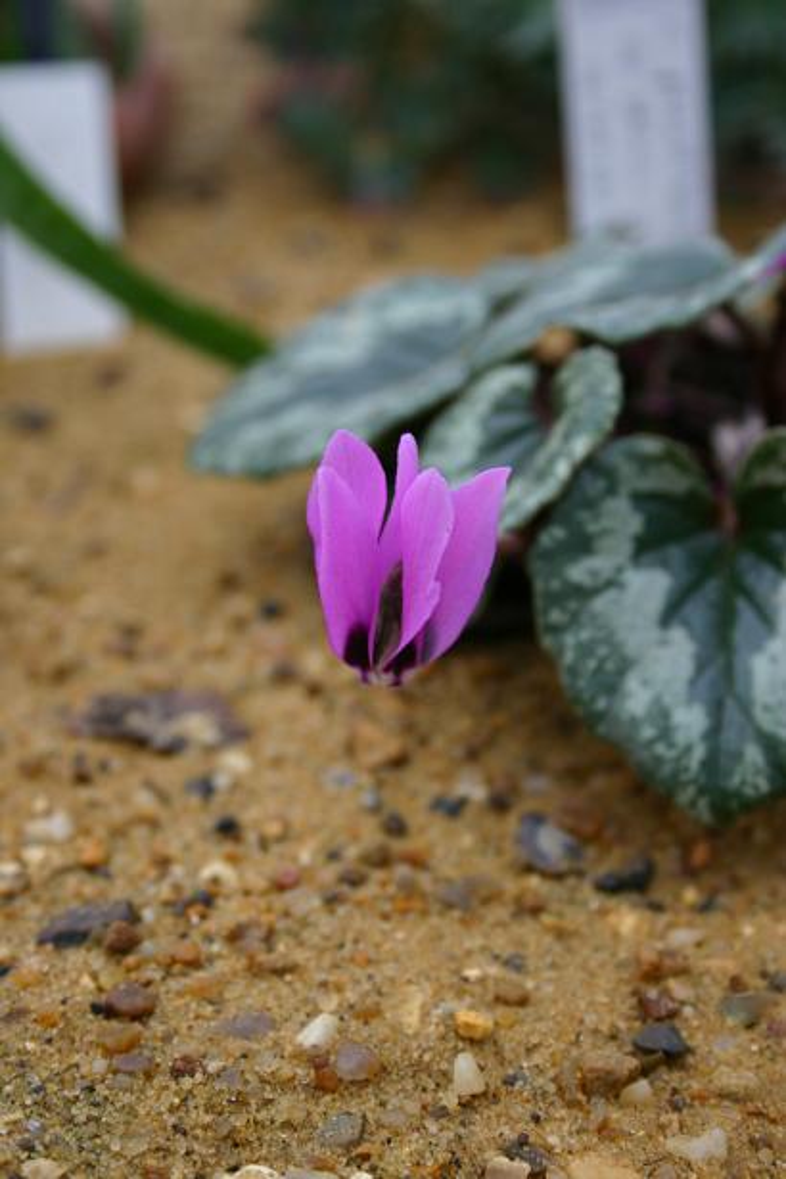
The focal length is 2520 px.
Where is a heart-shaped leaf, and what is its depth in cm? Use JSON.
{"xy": [346, 376], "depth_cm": 26.6}
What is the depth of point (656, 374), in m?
0.252
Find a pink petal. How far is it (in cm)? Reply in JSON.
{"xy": [466, 556], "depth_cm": 18.8}
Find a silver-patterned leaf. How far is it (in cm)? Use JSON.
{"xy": [620, 294], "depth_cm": 24.1}
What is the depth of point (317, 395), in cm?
26.2
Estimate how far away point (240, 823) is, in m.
0.229
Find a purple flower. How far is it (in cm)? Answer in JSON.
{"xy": [397, 554], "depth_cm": 18.8}
